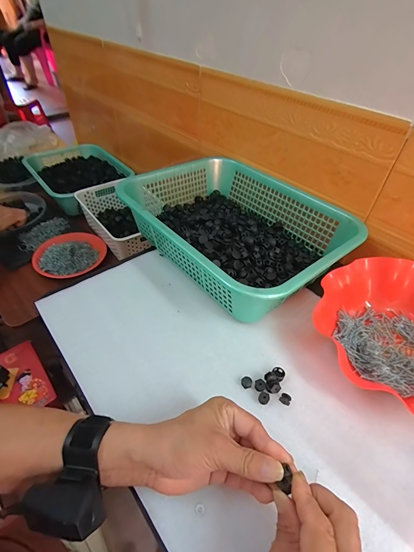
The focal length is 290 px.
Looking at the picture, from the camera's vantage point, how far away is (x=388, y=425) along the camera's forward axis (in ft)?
1.12

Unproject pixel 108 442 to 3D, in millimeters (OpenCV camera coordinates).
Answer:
(-93, 158, 274)

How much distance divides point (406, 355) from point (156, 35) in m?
0.95

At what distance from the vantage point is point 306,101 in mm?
489

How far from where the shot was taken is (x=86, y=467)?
265mm

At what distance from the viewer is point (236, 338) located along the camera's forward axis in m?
0.43

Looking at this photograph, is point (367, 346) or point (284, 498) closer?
point (284, 498)

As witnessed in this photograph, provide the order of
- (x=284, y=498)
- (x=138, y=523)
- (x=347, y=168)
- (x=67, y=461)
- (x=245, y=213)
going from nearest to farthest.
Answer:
(x=284, y=498), (x=67, y=461), (x=138, y=523), (x=347, y=168), (x=245, y=213)

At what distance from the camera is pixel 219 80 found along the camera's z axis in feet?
2.05

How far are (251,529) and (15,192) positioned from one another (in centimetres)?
122.2

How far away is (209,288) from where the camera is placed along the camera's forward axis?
18.00 inches

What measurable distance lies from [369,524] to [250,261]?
349 millimetres

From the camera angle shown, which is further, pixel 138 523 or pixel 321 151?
pixel 321 151

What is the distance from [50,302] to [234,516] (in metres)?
0.38

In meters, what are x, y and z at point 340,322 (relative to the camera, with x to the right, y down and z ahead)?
(0.195, 0.068, 0.419)

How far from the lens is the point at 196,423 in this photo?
0.27 meters

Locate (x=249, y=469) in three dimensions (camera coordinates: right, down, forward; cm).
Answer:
(3.6, 16.8, 25.0)

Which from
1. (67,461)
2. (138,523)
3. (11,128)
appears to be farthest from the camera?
(11,128)

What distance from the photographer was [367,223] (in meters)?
0.51

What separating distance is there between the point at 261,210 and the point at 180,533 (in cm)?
56.3

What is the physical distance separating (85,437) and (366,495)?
0.940 ft

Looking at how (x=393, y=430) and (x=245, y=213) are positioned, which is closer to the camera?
(x=393, y=430)

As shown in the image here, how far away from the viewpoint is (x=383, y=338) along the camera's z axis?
0.42 m
